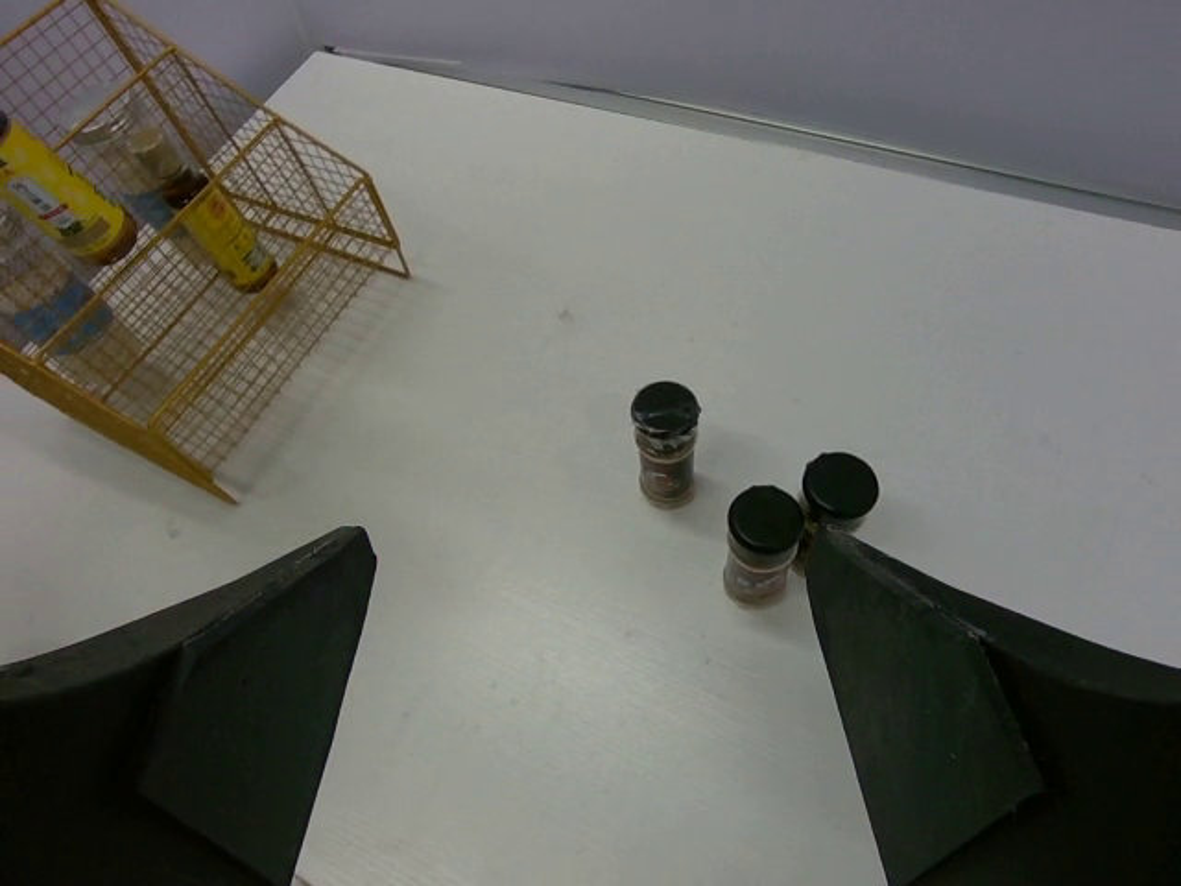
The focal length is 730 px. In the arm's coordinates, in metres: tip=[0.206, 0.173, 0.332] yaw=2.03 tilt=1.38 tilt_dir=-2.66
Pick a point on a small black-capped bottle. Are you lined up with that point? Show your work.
Small black-capped bottle: at (764, 521)
Going straight down, the gripper lands at: (660, 749)
Offset right in the image ≈ 0.066 m
Offset up in the image ≈ 0.102 m
Image right, in the arm's axes = (cos(yaw), sin(yaw)) = (cos(2.03), sin(2.03)) = (-0.443, 0.896)
Image up, in the arm's axes = (-sin(yaw), cos(yaw)) = (-0.896, -0.443)
Move = offset right × image right + offset up × image up = 0.066 × (-0.443, 0.896) + 0.102 × (-0.896, -0.443) = (-0.121, 0.014) m
Target = tip + move = (0.206, 0.173) + (-0.121, 0.014) = (0.085, 0.187) m
Length of the move = √((-0.121)² + 0.014²) = 0.122 m
Lined up (within 0.02 m)? 0.122 ≥ 0.02, so no
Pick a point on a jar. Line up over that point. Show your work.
Jar: at (842, 490)
Going straight down, the gripper lands at: (660, 749)
Offset right in the image ≈ 0.109 m
Offset up in the image ≈ 0.118 m
Image right, in the arm's axes = (cos(yaw), sin(yaw)) = (cos(2.03), sin(2.03)) = (-0.443, 0.896)
Image up, in the arm's axes = (-sin(yaw), cos(yaw)) = (-0.896, -0.443)
Move = offset right × image right + offset up × image up = 0.109 × (-0.443, 0.896) + 0.118 × (-0.896, -0.443) = (-0.154, 0.045) m
Target = tip + move = (0.206, 0.173) + (-0.154, 0.045) = (0.052, 0.218) m
Length of the move = √((-0.154)² + 0.045²) = 0.160 m
Lined up before moving (within 0.02 m)? 0.160 ≥ 0.02, so no
